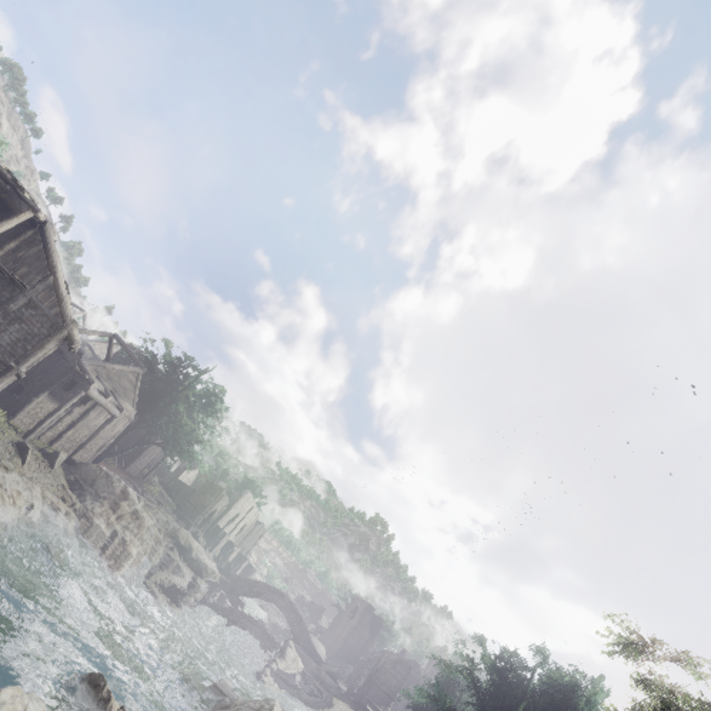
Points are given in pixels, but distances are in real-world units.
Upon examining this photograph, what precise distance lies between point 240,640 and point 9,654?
34.7 meters

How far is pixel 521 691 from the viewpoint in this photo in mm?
29479

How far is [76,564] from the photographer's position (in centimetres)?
2497

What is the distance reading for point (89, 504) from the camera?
29823 millimetres

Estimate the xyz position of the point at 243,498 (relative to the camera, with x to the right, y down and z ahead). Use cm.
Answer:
(-1733, 2226, 7129)

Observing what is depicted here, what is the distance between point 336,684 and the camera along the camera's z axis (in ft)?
165

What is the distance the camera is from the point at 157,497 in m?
55.4

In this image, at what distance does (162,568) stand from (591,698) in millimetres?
32348

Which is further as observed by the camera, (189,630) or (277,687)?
(277,687)

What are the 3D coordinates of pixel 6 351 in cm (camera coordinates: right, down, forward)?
(-1706, -16, 2267)

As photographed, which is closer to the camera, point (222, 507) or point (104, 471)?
point (104, 471)

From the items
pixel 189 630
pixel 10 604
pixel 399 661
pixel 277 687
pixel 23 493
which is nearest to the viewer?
pixel 10 604

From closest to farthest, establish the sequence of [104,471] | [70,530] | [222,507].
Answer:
[70,530]
[104,471]
[222,507]

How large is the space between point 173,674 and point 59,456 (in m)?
15.3

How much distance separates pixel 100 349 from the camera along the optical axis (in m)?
61.2

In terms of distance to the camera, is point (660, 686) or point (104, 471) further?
point (104, 471)

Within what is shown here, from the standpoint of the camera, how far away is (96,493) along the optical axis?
102 feet

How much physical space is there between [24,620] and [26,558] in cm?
453

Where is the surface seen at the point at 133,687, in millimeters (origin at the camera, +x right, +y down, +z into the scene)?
(-9400, 14075, 19666)

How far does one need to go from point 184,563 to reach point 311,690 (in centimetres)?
1872

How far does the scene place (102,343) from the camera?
200ft

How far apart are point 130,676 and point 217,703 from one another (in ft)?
12.8

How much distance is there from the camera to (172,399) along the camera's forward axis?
44.8m
